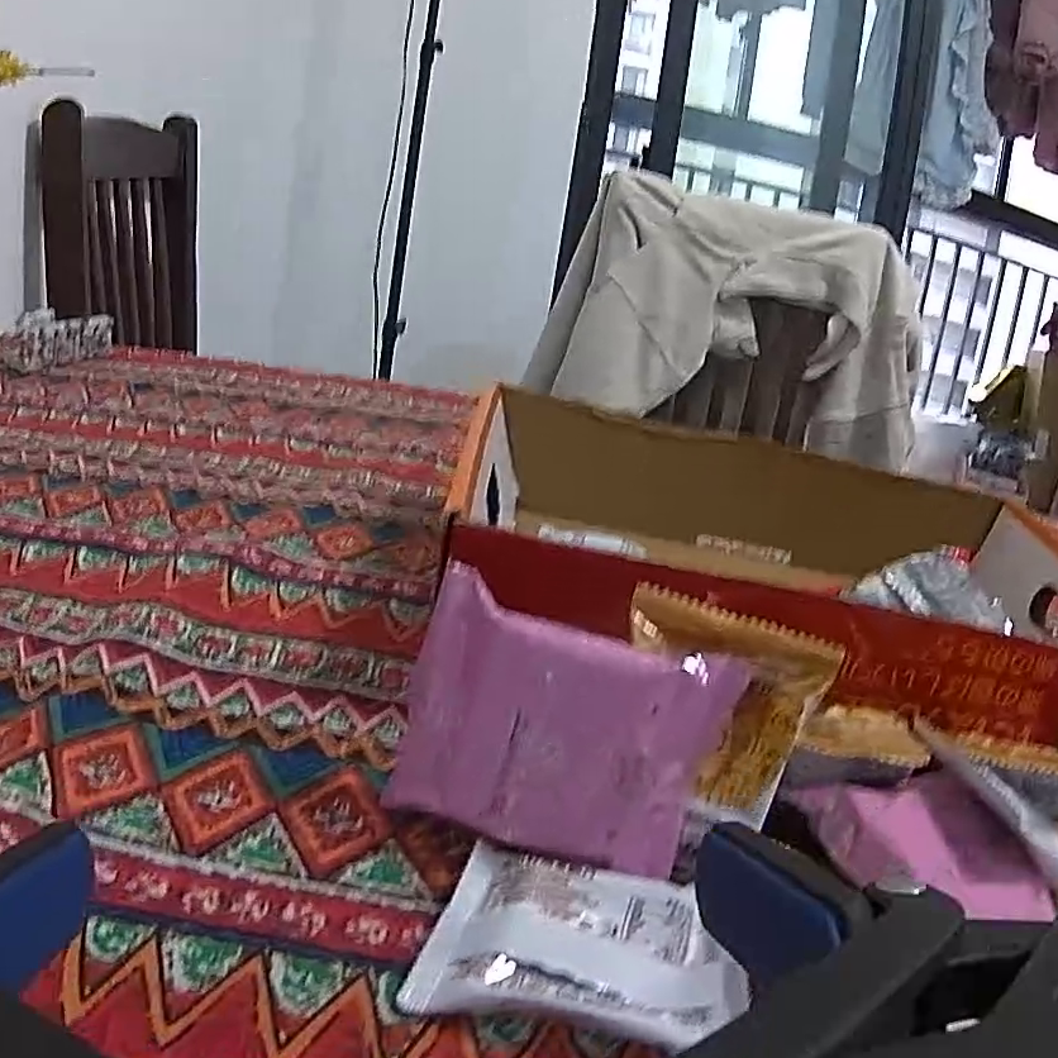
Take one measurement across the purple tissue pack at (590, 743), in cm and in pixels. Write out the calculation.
Actual span ≈ 8.4 cm
Opposite edges: (411, 681), (694, 780)
Apparent span = √((694 − 411)² + (780 − 681)²) = 300 px
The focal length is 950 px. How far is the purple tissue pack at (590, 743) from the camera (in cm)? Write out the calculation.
Distance = focal length × actual span / apparent span = 950 × 8.4 / 300 = 26.6 cm
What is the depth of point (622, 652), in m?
0.24
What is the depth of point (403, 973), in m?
0.22
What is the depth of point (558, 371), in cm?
128.9
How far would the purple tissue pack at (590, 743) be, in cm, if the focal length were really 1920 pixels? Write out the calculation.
Distance = focal length × actual span / apparent span = 1920 × 8.4 / 300 = 53.8 cm
